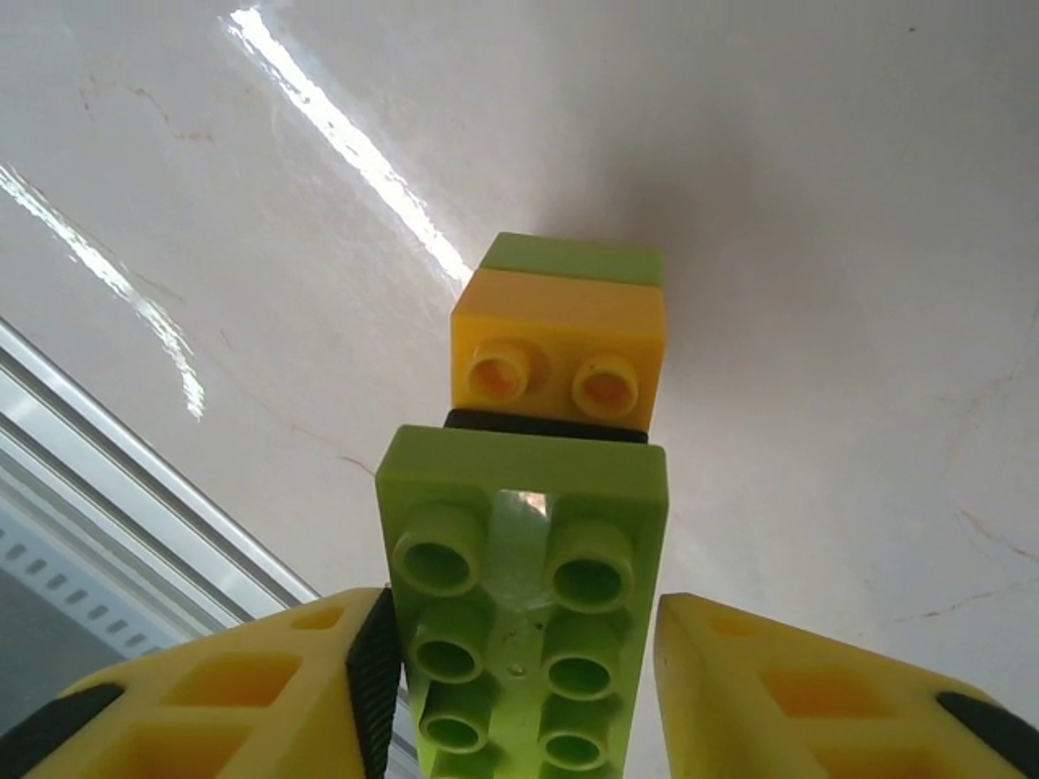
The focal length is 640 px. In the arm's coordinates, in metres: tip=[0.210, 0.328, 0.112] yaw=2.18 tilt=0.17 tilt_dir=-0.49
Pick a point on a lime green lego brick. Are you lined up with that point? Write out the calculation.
Lime green lego brick: at (525, 539)
Spot straight below the gripper: (525, 617)
Error right in the picture ≈ 0.001 m
Error up in the picture ≈ 0.022 m
Picture right, in the arm's axes = (cos(yaw), sin(yaw)) = (cos(2.18), sin(2.18)) = (-0.572, 0.820)
Picture up, in the arm's axes = (-sin(yaw), cos(yaw)) = (-0.820, -0.572)
Move = error right × picture right + error up × picture up = 0.001 × (-0.572, 0.820) + 0.022 × (-0.820, -0.572) = (-0.019, -0.012) m
New position = tip + move = (0.210, 0.328) + (-0.019, -0.012) = (0.191, 0.316) m
Distance to move = √((-0.019)² + (-0.012)²) = 0.022 m
Lined up (within 0.02 m)? 0.022 ≥ 0.02, so no
